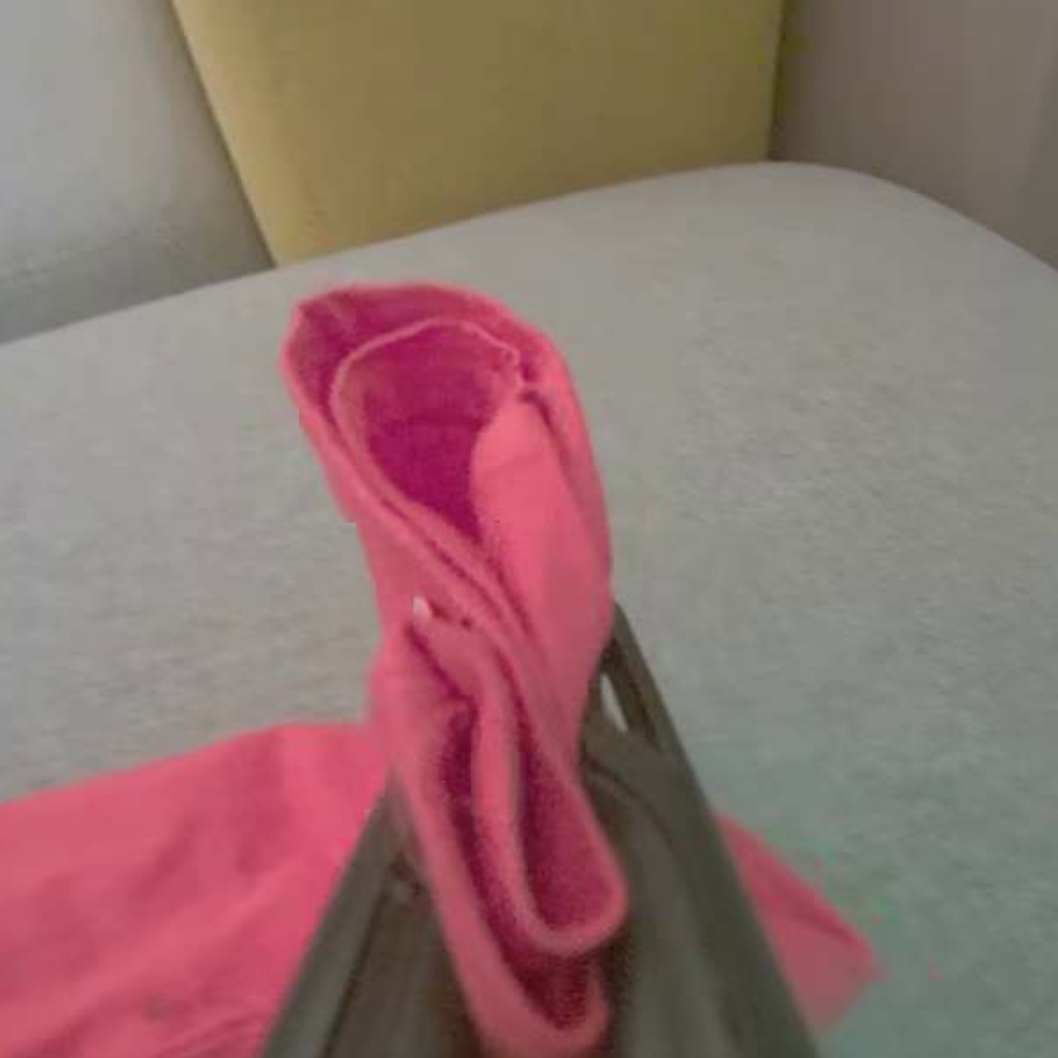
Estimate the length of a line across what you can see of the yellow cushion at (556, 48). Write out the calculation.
Real size ≈ 31.6 cm
Edges: (190, 48), (776, 48)
Size in pixels = 776 − 190 = 586 px
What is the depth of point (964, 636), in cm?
21.3
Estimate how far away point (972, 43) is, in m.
0.403
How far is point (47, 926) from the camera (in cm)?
16.1
